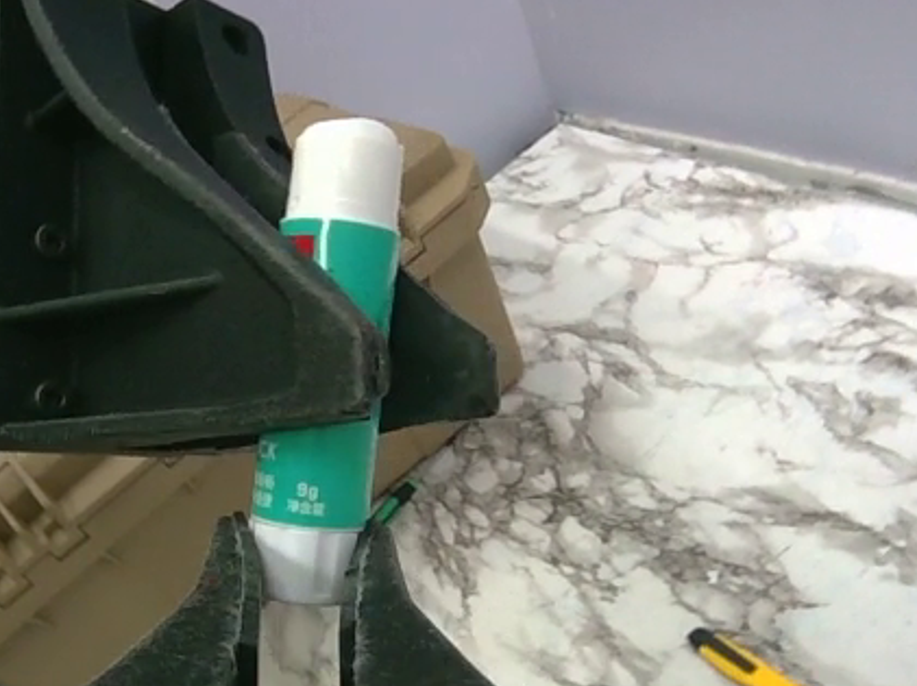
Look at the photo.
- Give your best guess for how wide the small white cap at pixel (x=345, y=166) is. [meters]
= 0.017
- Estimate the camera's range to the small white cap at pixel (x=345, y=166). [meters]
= 0.129
